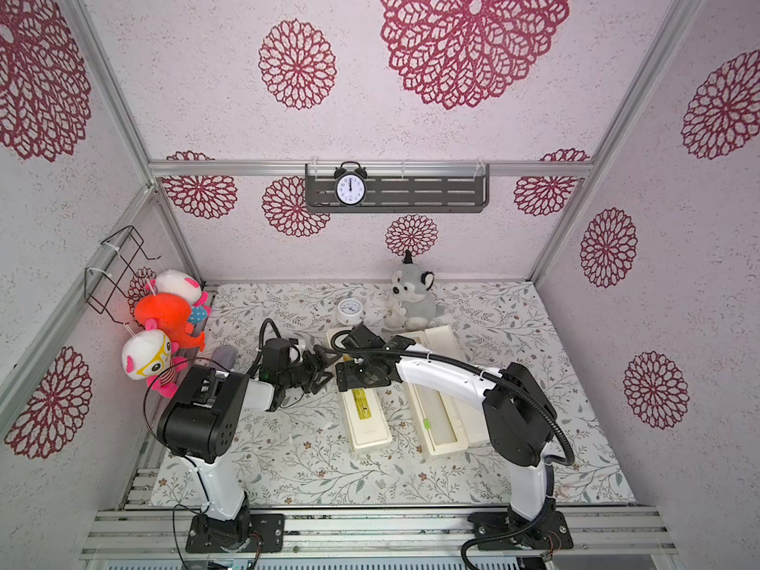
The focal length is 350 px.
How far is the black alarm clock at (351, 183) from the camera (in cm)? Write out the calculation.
Edges: (351, 160), (351, 206)
Real span: about 12.8 cm
Span in pixels = 206 - 160 = 46 px
Distance = focal length * real span / span in pixels = 350 * 12.8 / 46 = 97.4 cm
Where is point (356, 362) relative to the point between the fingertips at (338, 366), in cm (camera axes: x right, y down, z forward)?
4.6, -2.7, -12.5
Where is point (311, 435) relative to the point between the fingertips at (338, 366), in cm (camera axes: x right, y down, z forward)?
-6.5, 16.7, -5.9
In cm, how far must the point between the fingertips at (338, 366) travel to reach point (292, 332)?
22.8
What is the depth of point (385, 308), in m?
1.171
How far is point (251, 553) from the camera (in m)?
0.728
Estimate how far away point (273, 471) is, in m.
0.840
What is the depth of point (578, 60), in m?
0.781
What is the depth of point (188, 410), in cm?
51.6
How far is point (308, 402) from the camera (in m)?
0.956
